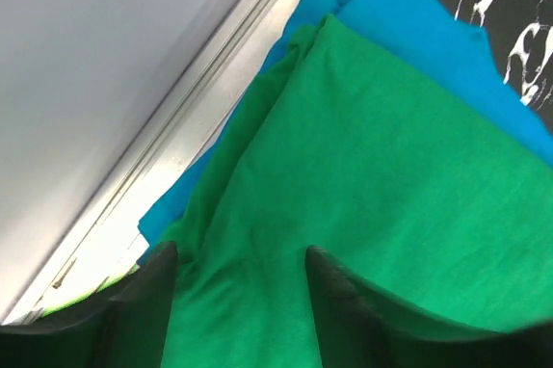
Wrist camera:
[request] How far off are the gripper fingertips from the cloth @ column 393, row 11?
[reply] 152 mm
